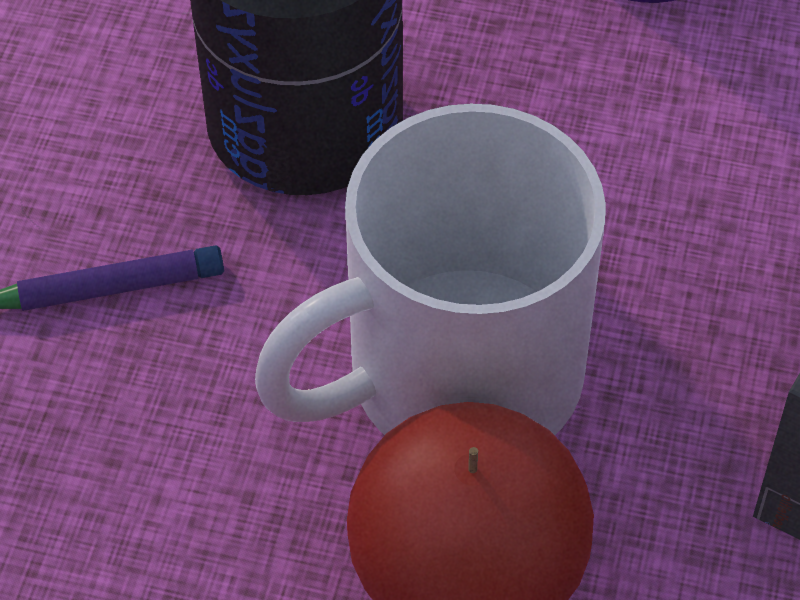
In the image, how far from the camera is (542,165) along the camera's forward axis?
2.076 ft

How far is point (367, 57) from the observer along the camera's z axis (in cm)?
66.1

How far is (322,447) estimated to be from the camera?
660mm

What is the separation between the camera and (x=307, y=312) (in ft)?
1.959

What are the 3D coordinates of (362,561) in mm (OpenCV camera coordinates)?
(-11, 74, 593)

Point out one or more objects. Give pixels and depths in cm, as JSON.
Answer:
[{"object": "pen", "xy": [113, 279], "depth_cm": 68.5}]

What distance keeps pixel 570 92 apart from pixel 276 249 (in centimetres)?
12.2

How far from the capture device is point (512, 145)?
63.3cm

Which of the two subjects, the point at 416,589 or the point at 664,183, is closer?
the point at 416,589

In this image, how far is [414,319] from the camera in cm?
59.4

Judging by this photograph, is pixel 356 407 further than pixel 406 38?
No

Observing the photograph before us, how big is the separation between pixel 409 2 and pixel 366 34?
11.5cm

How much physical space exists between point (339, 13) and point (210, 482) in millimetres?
151

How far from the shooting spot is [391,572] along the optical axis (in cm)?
58.2

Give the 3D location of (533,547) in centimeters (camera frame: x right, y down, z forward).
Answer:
(3.7, 6.8, 57.7)

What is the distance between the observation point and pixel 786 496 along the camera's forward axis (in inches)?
24.62

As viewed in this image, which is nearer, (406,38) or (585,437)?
(585,437)

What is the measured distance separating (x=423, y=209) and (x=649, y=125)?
11.3 cm
